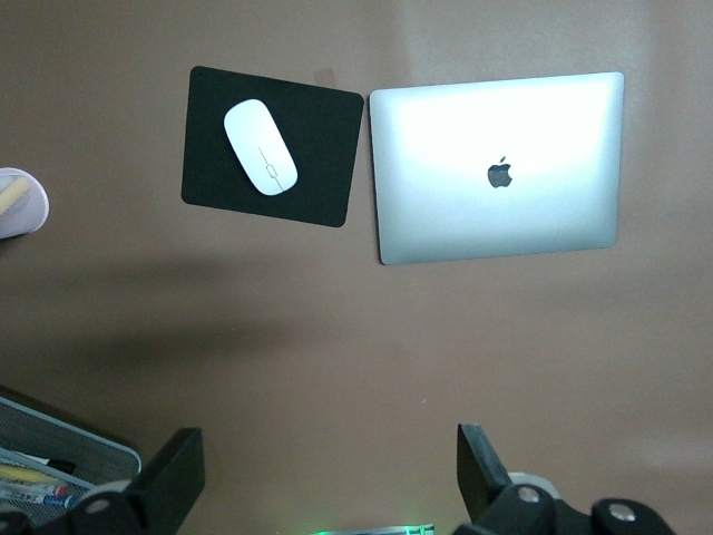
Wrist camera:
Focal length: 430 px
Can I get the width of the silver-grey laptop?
about 20.9 centimeters
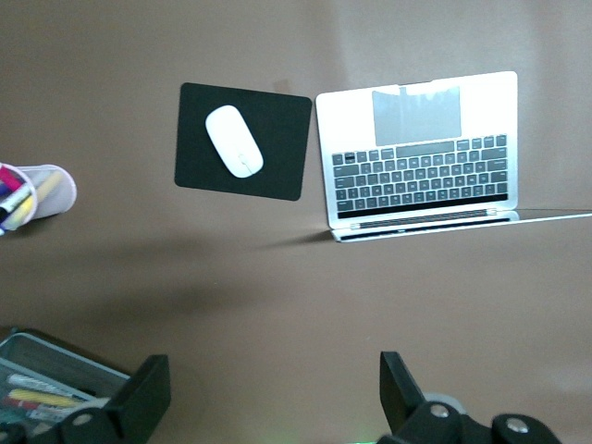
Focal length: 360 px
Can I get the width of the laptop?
about 30.3 centimeters
